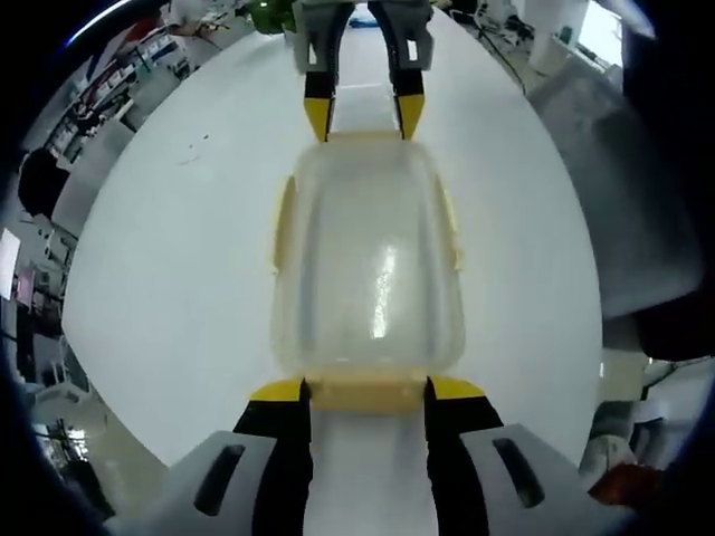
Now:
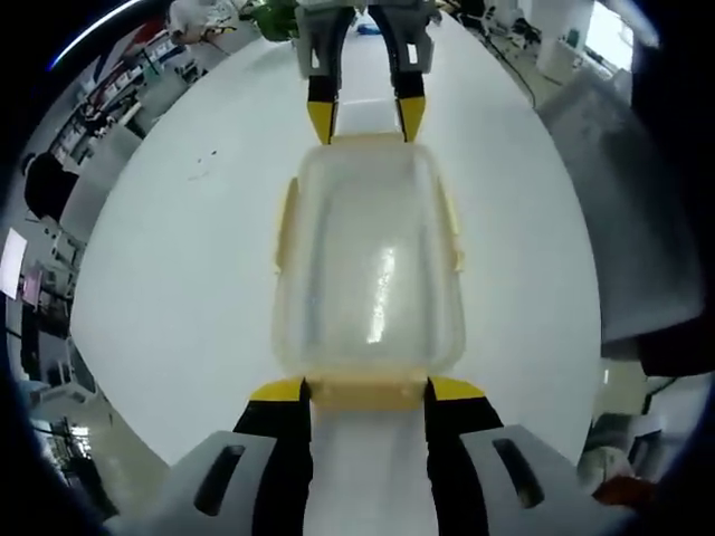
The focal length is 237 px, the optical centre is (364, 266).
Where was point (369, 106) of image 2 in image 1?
[366, 103]
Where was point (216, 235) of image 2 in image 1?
[207, 228]
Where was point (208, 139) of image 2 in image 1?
[201, 134]
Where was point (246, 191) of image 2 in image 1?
[238, 183]
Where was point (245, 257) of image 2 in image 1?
[236, 249]
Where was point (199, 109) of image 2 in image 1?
[193, 106]
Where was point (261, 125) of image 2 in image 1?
[255, 119]
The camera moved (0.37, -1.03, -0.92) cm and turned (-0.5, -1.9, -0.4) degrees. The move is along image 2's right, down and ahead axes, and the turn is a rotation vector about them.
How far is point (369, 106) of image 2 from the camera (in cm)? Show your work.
In image 1: (366, 103)
Lens distortion: too large to triangulate
Depth by eye ≈ 31.5 cm
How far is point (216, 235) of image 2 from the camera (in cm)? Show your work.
In image 1: (207, 228)
Lens distortion: too large to triangulate
Depth by eye ≈ 25.7 cm
